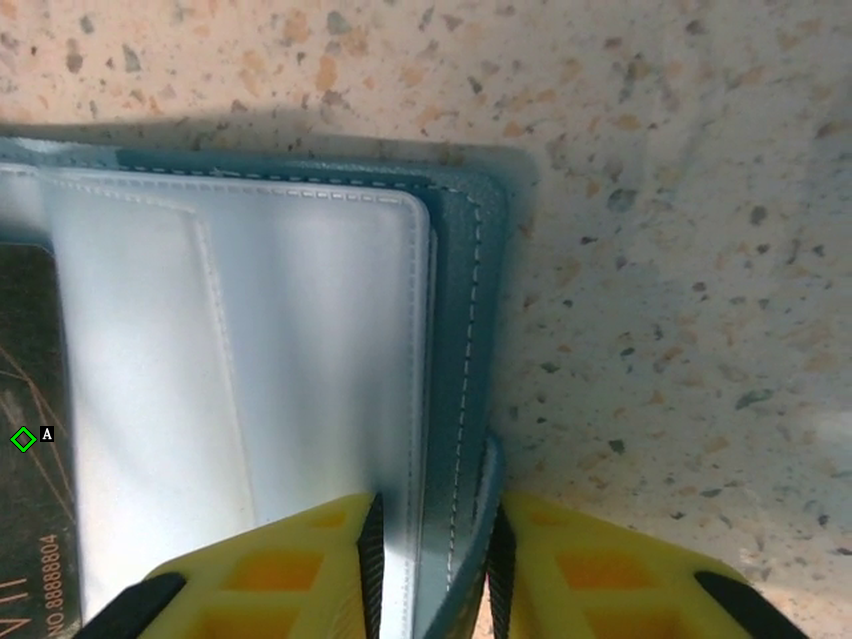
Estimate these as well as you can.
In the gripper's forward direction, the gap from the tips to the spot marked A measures 0.6 centimetres.
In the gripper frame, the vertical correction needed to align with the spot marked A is 1.2 centimetres up.
